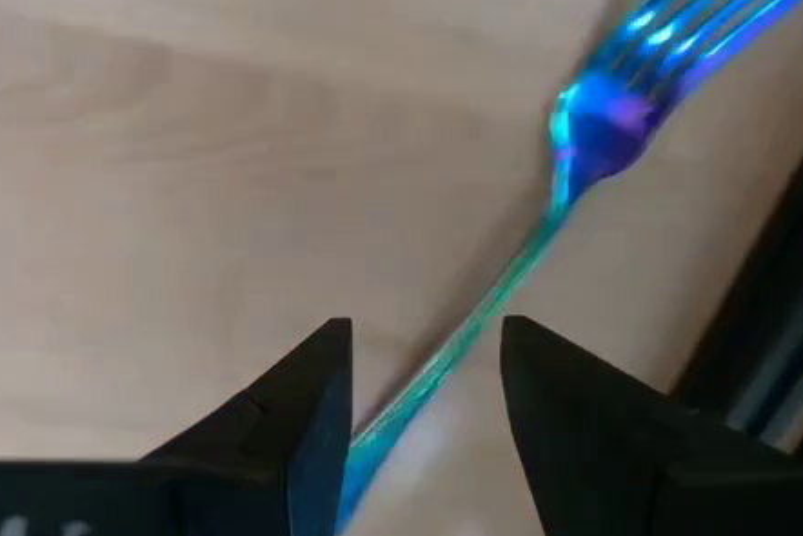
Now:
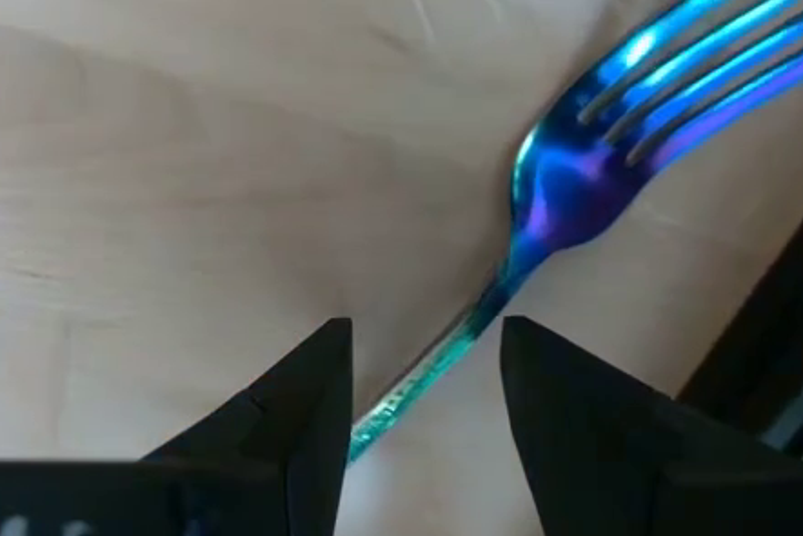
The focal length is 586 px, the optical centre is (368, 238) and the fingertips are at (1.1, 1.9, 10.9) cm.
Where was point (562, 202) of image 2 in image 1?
[595, 143]
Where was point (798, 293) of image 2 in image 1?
[799, 211]
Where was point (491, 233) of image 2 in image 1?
[537, 173]
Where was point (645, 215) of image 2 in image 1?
[665, 147]
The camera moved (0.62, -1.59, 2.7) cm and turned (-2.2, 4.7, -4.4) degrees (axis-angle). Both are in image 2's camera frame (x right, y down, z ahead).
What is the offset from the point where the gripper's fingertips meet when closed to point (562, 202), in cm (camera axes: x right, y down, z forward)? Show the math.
Match in image 1: (595, 143)
Lens distortion: small
Without the rotation = (595, 143) rotated by (2.2, -4.7, 4.4) degrees = (550, 138)
Shift in y = 138 − 202 = -64 px
Pixels from centre = 138 − 238 = -100 px
Depth = (focal length × move down − pixels from centre × move ahead) / shift = (586 × (-1.59) − (-100) × 2.7) / (-64) = (-931.74 − (-270)) / (-64) = -661.74 / (-64) = 10.3 cm
Right of the camera = (x − centre x) × depth / focal length = (562 − 368) × 10.3 / 586 = 3.4 cm
Down from the camera = (y − centre y) × depth / focal length = (202 − 238) × 10.3 / 586 = -0.6 cm
From the fingertips = (right, down, depth) − fingertips = (3.4, -0.6, 10.3) − (1.1, 1.9, 10.9) = (2.3, -2.5, -0.6) cm
Between the fingers? no
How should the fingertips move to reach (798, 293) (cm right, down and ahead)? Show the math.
Match in image 1: (799, 211)
Lens distortion: small
Without the rotation = (799, 211) rotated by (2.2, -4.7, 4.4) degrees = (731, 220)
Shift in y = 220 − 293 = -73 px
Pixels from centre = 220 − 238 = -18 px
Depth = (focal length × move down − pixels from centre × move ahead) / shift = (586 × (-1.59) − (-18) × 2.7) / (-73) = (-931.74 − (-48.6)) / (-73) = -883.14 / (-73) = 12.1 cm
Right of the camera = (x − centre x) × depth / focal length = (798 − 368) × 12.1 / 586 = 8.9 cm
Down from the camera = (y − centre y) × depth / focal length = (293 − 238) × 12.1 / 586 = 1.1 cm
From the fingertips = (right, down, depth) − fingertips = (8.9, 1.1, 12.1) − (1.1, 1.9, 10.9) = (7.8, -0.8, 1.2) cm
Between the fingers? no
